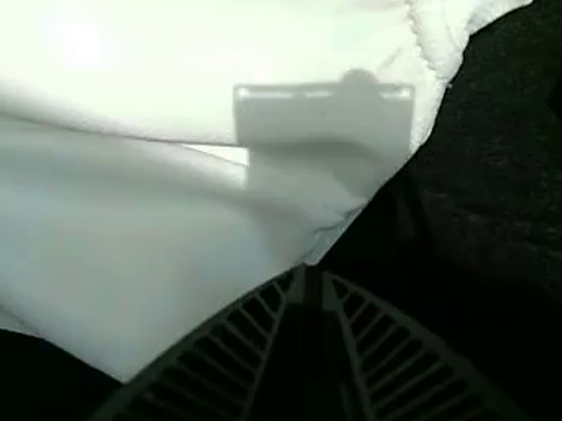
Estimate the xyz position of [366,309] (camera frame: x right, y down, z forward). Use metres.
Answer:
(0.014, 0.016, 0.108)

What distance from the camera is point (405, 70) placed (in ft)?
0.439

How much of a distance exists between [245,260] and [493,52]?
7.7cm

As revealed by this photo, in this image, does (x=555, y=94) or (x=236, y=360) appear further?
(x=555, y=94)

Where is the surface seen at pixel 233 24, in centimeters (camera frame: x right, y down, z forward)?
(-0.9, -3.7, 13.7)

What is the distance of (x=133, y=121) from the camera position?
14.3 centimetres

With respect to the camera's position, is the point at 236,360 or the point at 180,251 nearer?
the point at 236,360

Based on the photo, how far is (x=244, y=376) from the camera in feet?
0.313

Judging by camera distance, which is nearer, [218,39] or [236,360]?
[236,360]

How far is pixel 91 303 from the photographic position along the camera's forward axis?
157mm

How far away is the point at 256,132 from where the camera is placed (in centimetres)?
14.1

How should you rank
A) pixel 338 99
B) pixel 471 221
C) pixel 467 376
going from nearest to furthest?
pixel 467 376
pixel 338 99
pixel 471 221

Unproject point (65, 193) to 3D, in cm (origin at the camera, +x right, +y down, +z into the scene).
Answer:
(-4.6, -0.4, 15.3)

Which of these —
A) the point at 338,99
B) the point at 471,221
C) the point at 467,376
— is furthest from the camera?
the point at 471,221

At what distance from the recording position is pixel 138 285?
156 mm

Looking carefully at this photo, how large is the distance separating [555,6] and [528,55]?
13 millimetres

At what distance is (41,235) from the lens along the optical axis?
6.08 inches

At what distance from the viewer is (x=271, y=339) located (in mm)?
103

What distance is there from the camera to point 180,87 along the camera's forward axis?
140 mm

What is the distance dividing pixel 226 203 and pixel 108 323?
3.8 centimetres

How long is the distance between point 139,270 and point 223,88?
0.046 m

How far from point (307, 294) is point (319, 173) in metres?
0.037

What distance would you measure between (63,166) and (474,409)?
0.339ft
